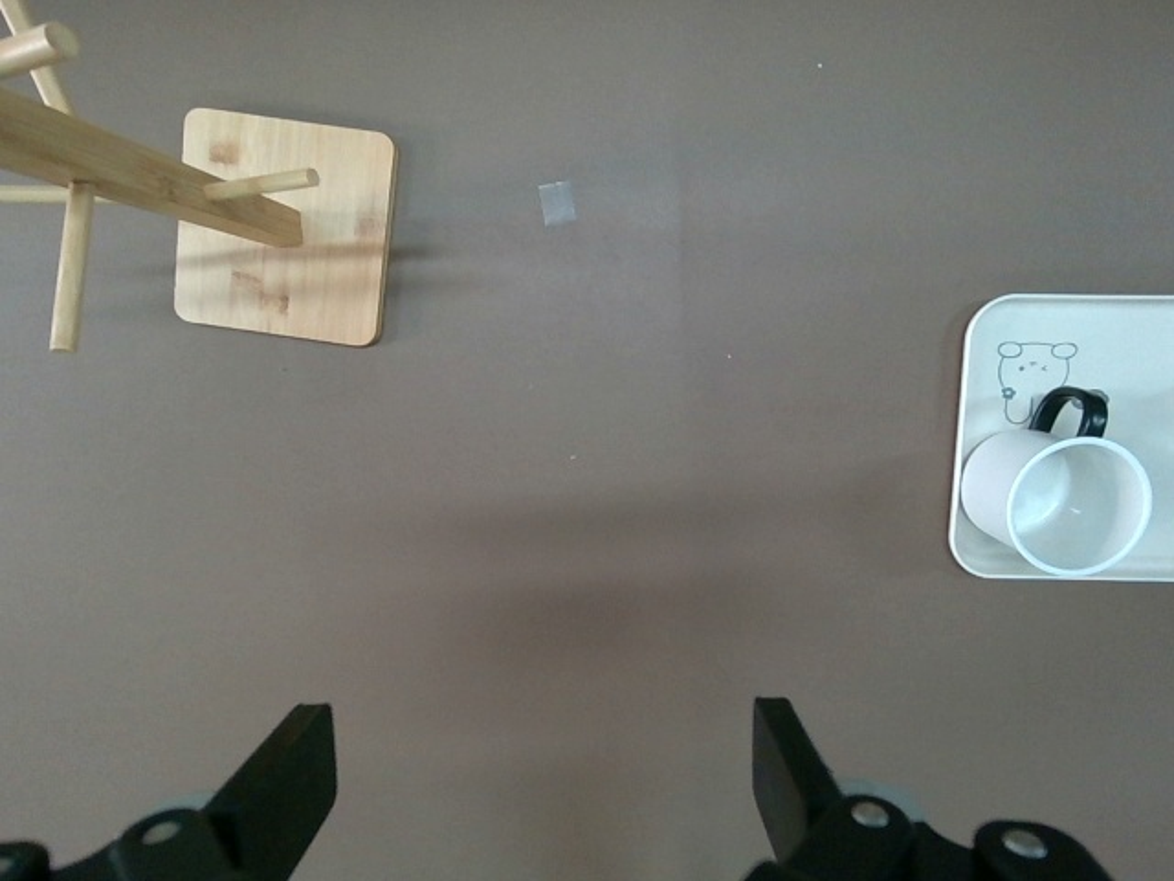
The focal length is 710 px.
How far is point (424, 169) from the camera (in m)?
0.541
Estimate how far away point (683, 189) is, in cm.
53.5
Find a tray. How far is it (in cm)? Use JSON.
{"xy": [1033, 344], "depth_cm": 53.9}
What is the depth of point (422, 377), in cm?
56.2
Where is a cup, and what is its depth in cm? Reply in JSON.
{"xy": [1070, 503], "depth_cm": 55.3}
